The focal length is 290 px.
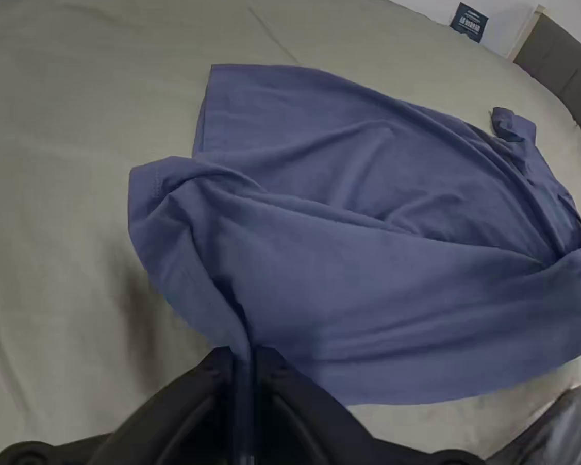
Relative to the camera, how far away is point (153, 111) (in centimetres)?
23.3

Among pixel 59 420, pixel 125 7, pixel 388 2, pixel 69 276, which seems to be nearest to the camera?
pixel 59 420

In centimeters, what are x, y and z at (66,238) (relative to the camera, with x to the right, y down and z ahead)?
(-15.4, 0.5, 16.2)

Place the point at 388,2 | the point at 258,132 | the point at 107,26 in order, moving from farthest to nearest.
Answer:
the point at 388,2, the point at 107,26, the point at 258,132

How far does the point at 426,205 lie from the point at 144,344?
23.4cm

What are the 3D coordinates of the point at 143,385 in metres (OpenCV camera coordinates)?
(-0.082, 0.089, 0.138)

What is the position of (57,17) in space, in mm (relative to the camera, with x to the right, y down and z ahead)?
(-408, -403, 316)

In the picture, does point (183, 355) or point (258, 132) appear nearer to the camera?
point (183, 355)

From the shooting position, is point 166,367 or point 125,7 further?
point 125,7

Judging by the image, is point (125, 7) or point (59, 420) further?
point (125, 7)

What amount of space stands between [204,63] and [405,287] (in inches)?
11.91

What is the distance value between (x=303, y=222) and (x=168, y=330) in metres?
0.104

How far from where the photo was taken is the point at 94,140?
204mm

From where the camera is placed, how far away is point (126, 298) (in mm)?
158

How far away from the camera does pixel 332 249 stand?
176 mm

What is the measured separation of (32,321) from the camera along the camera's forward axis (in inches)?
5.16

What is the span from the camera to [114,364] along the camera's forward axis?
13.8cm

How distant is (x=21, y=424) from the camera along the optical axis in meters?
0.099

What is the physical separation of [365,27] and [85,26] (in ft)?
1.706

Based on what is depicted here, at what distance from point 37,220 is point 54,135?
92 mm

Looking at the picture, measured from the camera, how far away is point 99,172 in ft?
0.630

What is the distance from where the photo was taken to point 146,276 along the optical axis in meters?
0.168

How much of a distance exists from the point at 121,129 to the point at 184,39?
19.0 cm
